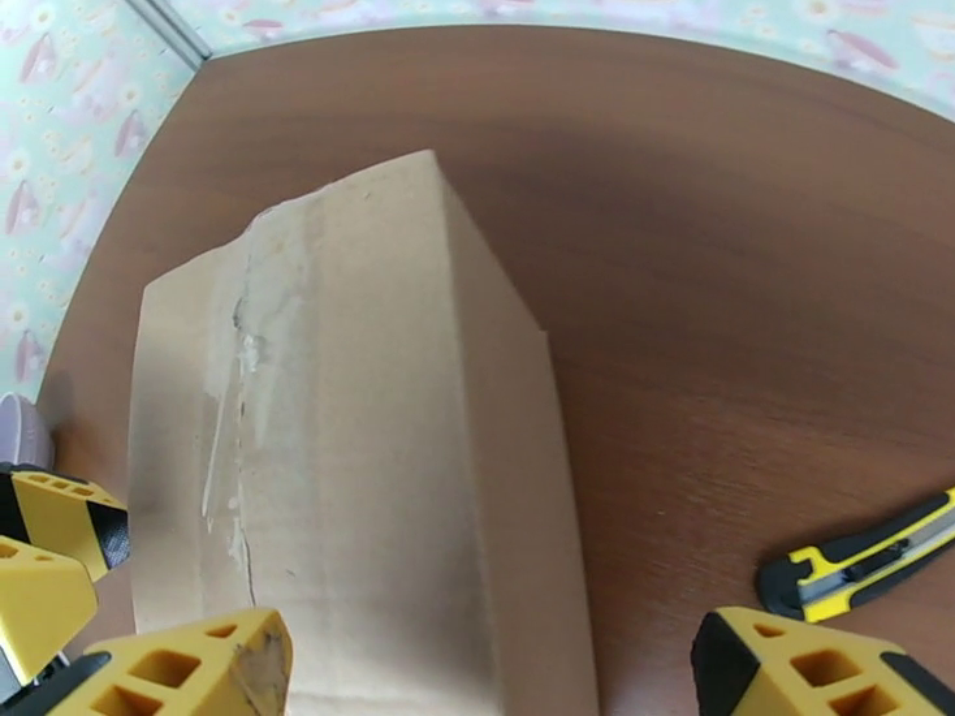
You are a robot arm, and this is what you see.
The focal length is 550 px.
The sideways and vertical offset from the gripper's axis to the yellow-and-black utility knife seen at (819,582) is 15.0 centimetres right and 10.7 centimetres down.
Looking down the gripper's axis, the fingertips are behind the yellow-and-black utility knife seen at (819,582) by 8.2 centimetres.
